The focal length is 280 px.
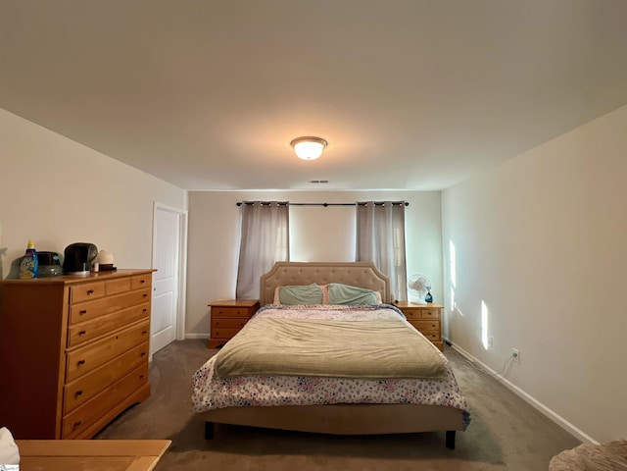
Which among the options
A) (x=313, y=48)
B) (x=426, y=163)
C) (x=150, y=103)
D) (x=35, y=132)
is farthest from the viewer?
(x=426, y=163)

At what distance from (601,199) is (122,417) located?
4112 millimetres

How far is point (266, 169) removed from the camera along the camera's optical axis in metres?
3.36

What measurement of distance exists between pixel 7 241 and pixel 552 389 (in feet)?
14.3

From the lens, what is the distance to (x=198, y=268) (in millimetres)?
4609

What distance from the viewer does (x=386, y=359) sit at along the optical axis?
207 cm

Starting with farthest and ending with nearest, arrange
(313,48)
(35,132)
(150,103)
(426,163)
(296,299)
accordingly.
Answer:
(296,299) > (426,163) > (35,132) > (150,103) > (313,48)

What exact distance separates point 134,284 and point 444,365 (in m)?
2.70

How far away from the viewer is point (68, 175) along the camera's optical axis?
2.46 metres

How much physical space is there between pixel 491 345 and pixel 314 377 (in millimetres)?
2368

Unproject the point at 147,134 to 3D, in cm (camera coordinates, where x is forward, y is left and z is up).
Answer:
(235, 139, 84)

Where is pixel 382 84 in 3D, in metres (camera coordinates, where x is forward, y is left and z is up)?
(1.62, -0.40, 0.87)

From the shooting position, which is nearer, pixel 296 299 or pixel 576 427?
pixel 576 427

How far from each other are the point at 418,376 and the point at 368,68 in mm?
2011

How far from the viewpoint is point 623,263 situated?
1.85 metres

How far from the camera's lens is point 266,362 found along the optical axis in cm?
207

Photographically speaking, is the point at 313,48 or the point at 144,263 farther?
the point at 144,263

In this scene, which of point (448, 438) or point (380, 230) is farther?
point (380, 230)

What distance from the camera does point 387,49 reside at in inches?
52.6

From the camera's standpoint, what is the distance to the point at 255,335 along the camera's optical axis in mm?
2482

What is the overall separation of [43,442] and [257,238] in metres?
3.60

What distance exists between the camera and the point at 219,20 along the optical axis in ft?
3.85

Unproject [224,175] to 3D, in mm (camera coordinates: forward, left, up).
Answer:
(3650, 1150, 782)
